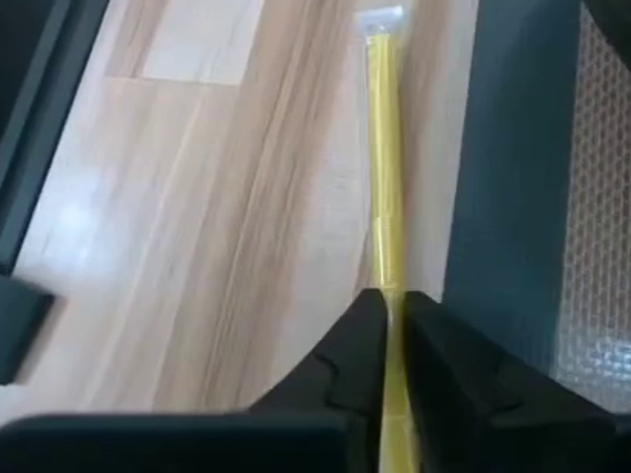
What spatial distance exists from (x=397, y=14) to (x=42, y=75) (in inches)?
3.96

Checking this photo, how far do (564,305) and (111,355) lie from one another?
0.100m

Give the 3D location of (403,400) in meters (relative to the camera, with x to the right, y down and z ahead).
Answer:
(0.018, 0.033, 0.098)

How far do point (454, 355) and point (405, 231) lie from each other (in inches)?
1.51

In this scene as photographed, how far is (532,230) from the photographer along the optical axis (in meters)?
0.100

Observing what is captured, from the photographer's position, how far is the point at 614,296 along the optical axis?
0.093 m

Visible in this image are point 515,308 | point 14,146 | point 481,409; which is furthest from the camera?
point 14,146

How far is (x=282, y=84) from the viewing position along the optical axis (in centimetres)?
12.2

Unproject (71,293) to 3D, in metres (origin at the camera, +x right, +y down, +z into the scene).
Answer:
(-0.060, 0.014, 0.125)

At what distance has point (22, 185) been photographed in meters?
0.136

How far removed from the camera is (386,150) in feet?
0.360

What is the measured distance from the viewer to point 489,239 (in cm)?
10.1

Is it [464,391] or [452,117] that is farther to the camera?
[452,117]

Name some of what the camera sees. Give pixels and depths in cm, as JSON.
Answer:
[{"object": "yellow-handled utensil", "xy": [383, 178], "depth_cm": 10.9}]

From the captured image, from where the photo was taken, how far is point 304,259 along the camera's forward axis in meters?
0.111

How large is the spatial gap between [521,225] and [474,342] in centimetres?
3.4

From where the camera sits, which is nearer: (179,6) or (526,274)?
(526,274)

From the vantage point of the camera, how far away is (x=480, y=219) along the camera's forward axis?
103mm
